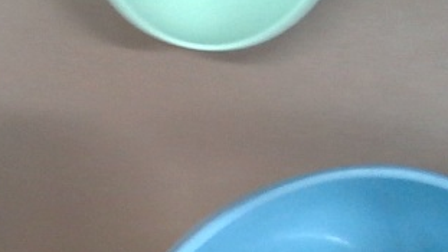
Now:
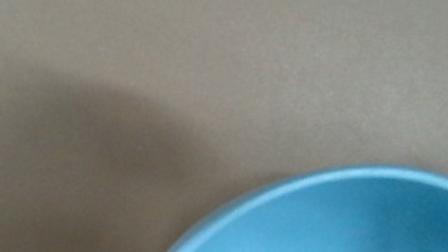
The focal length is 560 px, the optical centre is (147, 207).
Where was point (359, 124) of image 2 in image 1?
out of view
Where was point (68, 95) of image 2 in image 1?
[298, 142]
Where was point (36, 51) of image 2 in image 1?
[272, 114]
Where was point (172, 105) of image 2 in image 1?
[375, 135]
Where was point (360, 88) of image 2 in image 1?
out of view
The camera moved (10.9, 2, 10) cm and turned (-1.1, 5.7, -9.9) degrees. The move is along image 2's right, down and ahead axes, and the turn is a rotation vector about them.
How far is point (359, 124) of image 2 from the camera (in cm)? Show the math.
In image 1: out of view, so can't triangulate
Estimated depth ≈ 29.6 cm
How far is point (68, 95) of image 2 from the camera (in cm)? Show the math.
In image 1: (298, 142)
Lens distortion: small
Without the rotation = (298, 142) rotated by (1.1, -5.7, 9.9) degrees = (250, 154)
Shift in x = 250 - 68 = 182 px
Pixels from centre = 250 - 147 = 103 px
Depth = (focal length * move right - pixels from centre * move ahead) / shift = (560 * 10.9 - 103 * 10) / 182 = (6104 - 1030) / 182 = 5074 / 182 = 27.9 cm
